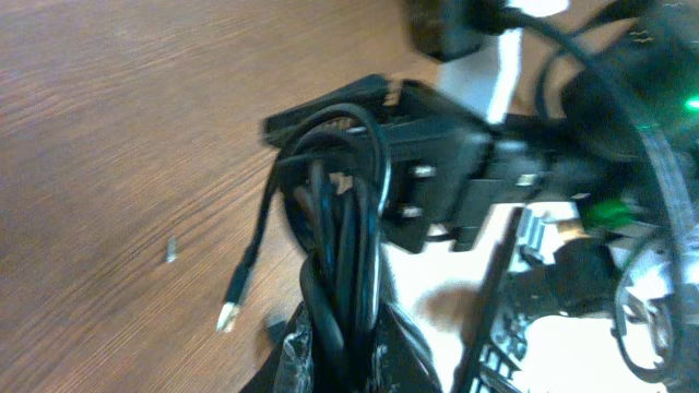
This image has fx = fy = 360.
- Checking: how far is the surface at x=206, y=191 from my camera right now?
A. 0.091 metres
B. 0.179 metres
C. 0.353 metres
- C. 0.353 metres
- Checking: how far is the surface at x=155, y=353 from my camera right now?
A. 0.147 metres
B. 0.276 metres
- B. 0.276 metres
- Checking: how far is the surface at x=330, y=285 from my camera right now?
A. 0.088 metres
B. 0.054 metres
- A. 0.088 metres
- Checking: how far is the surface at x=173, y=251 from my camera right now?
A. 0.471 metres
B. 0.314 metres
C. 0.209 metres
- B. 0.314 metres
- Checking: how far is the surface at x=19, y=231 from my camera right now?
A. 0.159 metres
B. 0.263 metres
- B. 0.263 metres
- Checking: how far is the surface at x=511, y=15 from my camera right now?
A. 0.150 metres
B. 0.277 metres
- A. 0.150 metres
